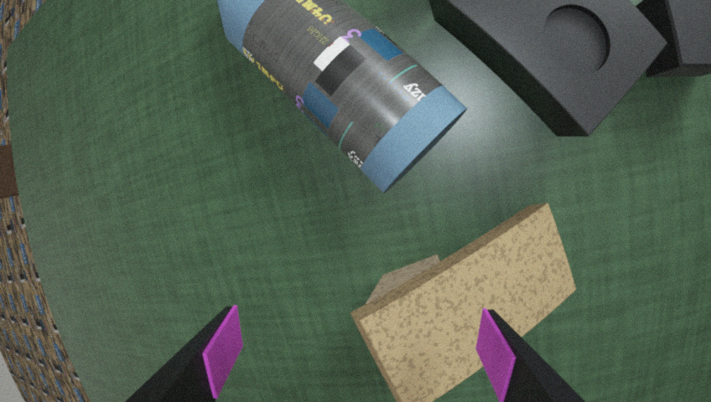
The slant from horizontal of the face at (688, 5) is 0°.
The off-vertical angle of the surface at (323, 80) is 78°.
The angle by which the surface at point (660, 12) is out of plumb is 0°.
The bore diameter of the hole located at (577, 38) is 3.0 cm.
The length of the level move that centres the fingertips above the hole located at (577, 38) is 13.0 cm.
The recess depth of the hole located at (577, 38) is 0.5 cm.
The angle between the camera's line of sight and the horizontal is 71°.
